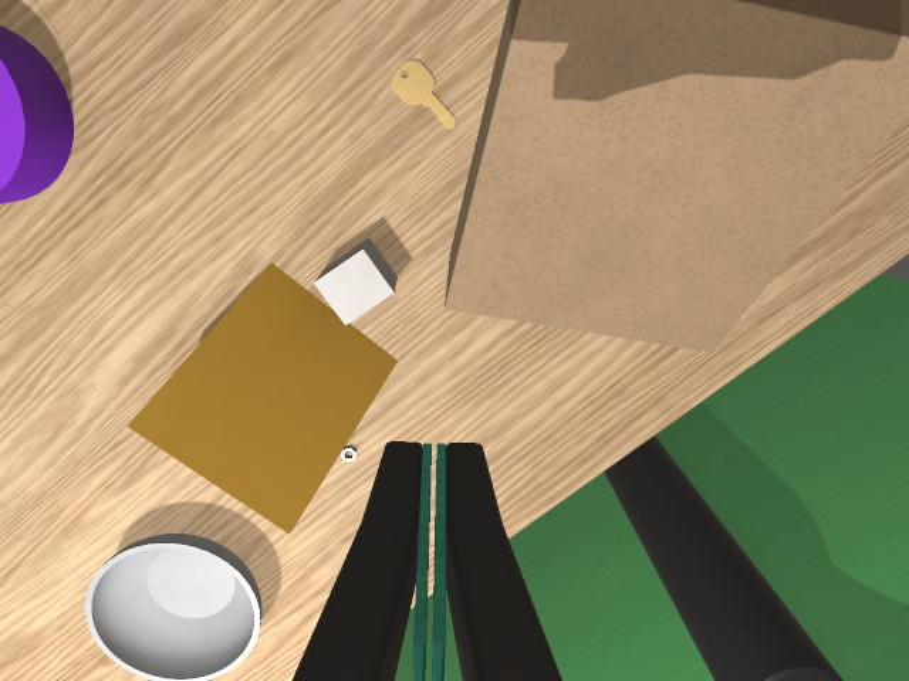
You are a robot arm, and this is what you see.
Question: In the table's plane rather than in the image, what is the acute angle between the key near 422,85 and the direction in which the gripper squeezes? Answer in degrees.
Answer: Approx. 45°

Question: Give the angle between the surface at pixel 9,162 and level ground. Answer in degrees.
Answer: Approx. 1°

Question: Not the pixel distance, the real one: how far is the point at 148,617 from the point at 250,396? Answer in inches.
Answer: Approx. 8.6 inches

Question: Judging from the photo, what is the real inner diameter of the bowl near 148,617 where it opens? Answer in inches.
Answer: Approx. 4.2 inches

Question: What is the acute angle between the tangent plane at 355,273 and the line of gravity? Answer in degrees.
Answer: Approx. 90°

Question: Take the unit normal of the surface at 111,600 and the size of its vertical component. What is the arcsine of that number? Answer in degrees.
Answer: Approx. 31°

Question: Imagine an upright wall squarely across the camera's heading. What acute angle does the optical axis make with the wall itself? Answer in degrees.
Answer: Approx. 18°

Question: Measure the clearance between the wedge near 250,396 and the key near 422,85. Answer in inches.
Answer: Approx. 5.0 inches

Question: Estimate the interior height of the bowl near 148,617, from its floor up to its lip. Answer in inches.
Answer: Approx. 1.3 inches

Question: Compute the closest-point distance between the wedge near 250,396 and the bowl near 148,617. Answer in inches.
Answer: Approx. 3.1 inches

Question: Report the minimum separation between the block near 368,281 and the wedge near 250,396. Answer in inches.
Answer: Approx. 0.4 inches

